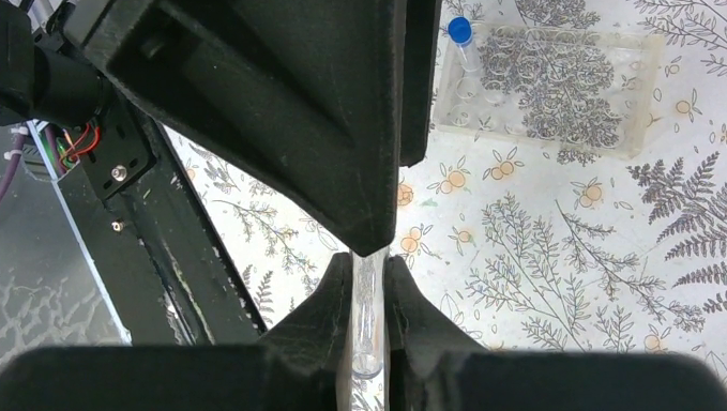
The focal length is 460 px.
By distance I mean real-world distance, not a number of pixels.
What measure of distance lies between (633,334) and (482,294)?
4.00 inches

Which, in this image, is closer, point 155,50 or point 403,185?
point 155,50

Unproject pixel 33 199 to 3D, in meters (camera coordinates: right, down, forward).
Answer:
(-0.335, -0.006, 0.473)

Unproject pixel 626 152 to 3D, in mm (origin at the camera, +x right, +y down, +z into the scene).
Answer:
(180, -36, 311)

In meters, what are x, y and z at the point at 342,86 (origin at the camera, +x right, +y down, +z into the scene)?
(-0.005, -0.026, 0.100)

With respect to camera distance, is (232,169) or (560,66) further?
(232,169)

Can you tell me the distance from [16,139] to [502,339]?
50.9 cm

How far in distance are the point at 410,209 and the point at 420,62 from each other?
0.219m

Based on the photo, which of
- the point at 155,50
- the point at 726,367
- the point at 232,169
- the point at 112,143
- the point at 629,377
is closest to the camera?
the point at 629,377

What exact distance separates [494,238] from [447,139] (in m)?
0.081

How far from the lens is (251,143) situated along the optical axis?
111mm

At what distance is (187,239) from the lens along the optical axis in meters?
0.414

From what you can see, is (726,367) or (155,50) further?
(726,367)

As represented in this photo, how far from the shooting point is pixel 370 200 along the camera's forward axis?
11.8 cm

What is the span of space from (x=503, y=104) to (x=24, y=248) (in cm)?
48.3

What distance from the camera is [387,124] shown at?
4.10 inches

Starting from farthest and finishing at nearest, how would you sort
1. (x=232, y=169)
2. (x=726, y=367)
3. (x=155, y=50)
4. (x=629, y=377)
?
(x=232, y=169) > (x=726, y=367) > (x=155, y=50) > (x=629, y=377)

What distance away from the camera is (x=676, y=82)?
30.4 centimetres

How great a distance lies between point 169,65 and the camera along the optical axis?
102 millimetres

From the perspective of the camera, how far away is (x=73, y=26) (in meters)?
0.090

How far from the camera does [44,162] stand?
47.1 centimetres

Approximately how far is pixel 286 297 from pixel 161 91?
301mm

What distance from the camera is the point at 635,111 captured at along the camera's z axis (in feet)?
1.017
